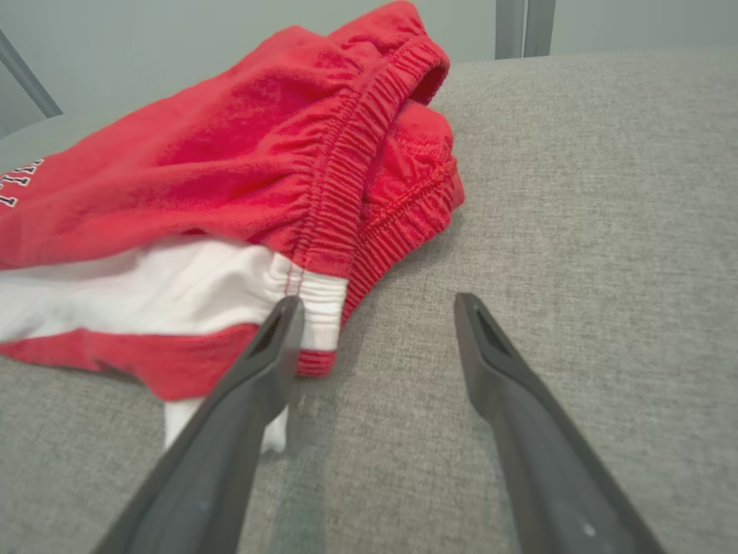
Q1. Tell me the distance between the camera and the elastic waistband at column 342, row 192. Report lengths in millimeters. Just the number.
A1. 115

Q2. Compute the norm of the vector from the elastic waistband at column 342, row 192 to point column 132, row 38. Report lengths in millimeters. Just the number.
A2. 808

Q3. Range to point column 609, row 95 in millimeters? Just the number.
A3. 198

